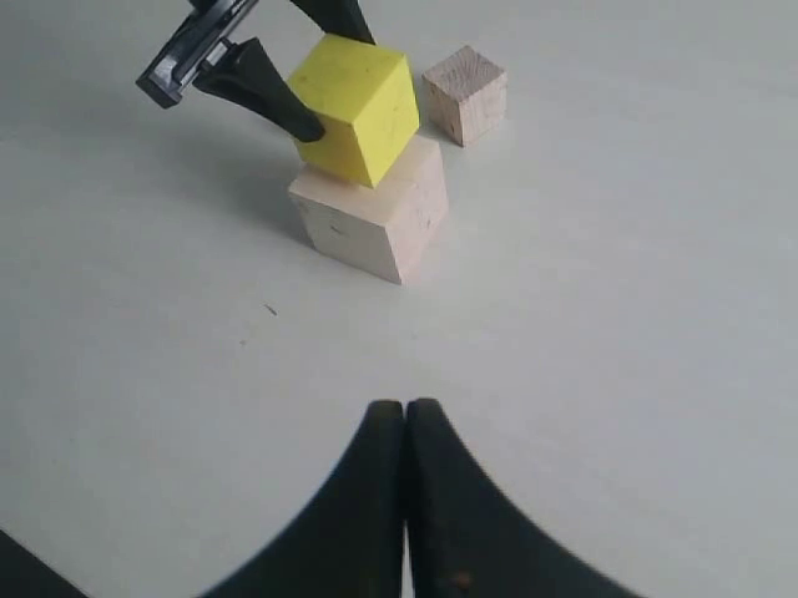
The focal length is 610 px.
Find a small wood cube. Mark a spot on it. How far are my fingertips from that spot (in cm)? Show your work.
Where the fingertips would meet: pixel (405, 448), depth ~ 12.0 cm
Small wood cube: pixel (466, 86), depth ~ 49.2 cm
Ahead = object depth - fingertip depth = 49.2 - 12.0 = 37.2 cm
Right of the fingertips ~ 5.4 cm
Down from the fingertips ~ -18.5 cm
Distance = sqrt(ahead**2 + right**2 + down**2) = sqrt(37.2**2 + 5.4**2 + (-18.5)**2) = 41.9 cm
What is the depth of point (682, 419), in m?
0.379
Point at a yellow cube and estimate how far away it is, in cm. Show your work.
Location: (355, 84)
Edges: (330, 173), (372, 45)
Apparent size = sqrt((372 - 330)**2 + (173 - 45)**2) = 135 px
Physical size ~ 8.4 cm
Depth = focal length * physical size / apparent size = 610 * 8.4 / 135 = 38.0 cm
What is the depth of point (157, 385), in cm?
45.6
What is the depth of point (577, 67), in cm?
55.1
